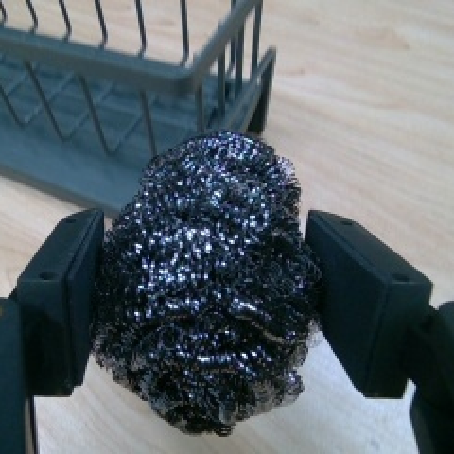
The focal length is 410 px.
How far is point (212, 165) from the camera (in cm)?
10.2
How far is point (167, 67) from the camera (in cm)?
13.1
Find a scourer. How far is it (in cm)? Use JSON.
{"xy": [203, 326], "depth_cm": 8.0}
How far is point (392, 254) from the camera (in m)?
0.082
